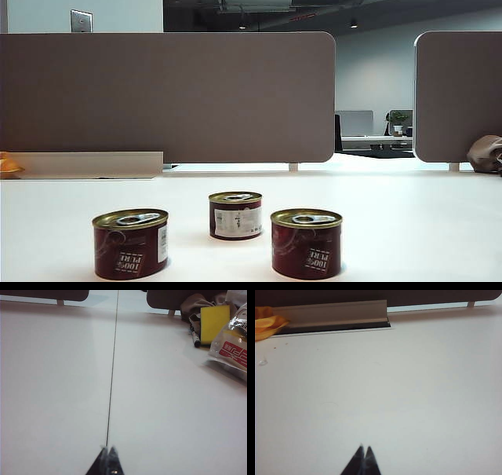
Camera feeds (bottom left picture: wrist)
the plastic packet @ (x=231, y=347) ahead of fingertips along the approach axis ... 273 mm
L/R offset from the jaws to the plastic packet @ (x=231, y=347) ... Right: 212 mm
